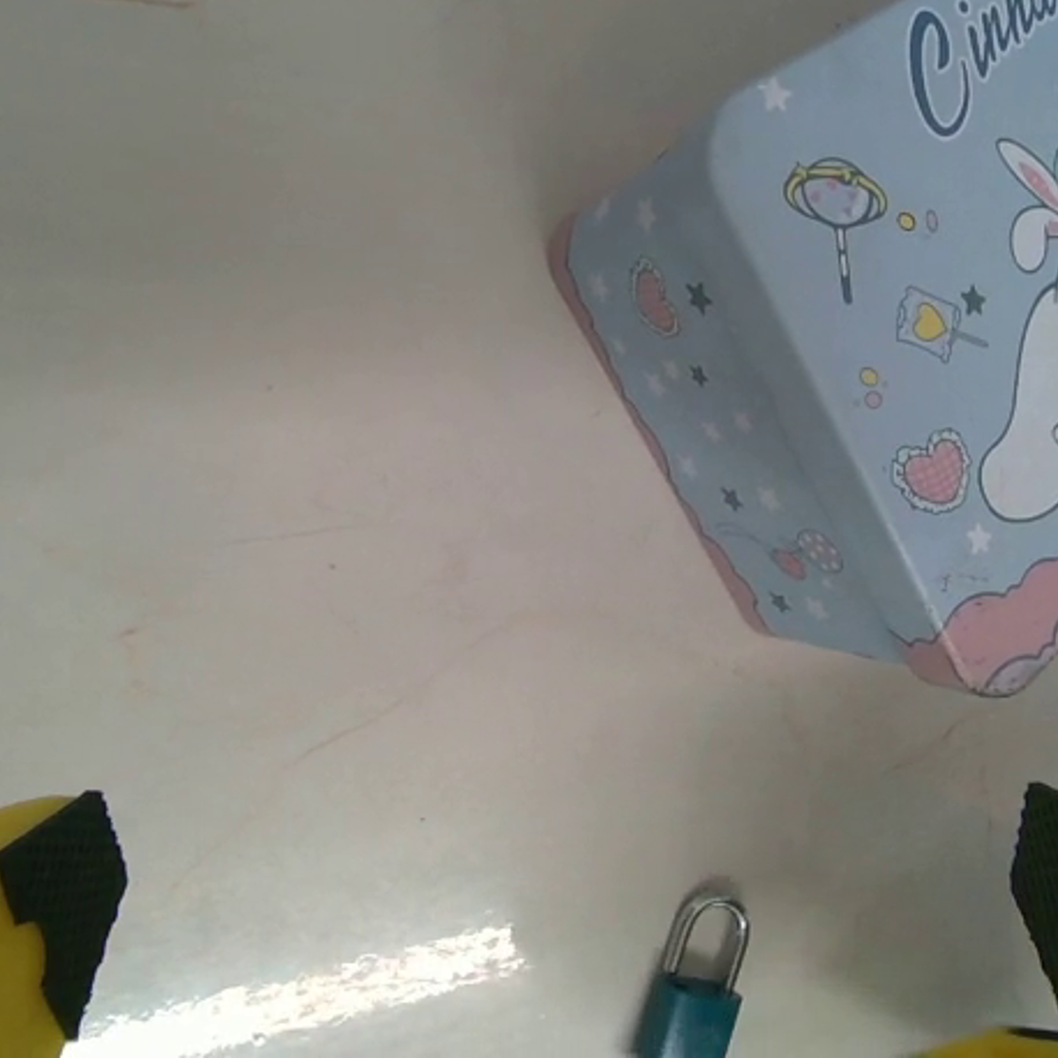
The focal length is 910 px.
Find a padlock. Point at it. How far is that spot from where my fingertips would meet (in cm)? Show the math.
Where the fingertips would meet: pixel (561, 840), depth ~ 9.4 cm
Padlock: pixel (691, 1012), depth ~ 22.3 cm
Forward = object depth - fingertip depth = 22.3 - 9.4 = 12.9 cm
Right of the fingertips ~ 3.4 cm
Down from the fingertips ~ 9.1 cm
Total distance = sqrt(forward**2 + right**2 + down**2) = sqrt(12.9**2 + 3.4**2 + 9.1**2) = 16.1 cm
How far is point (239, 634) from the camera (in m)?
0.19
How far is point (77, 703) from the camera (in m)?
0.18
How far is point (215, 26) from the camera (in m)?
0.19
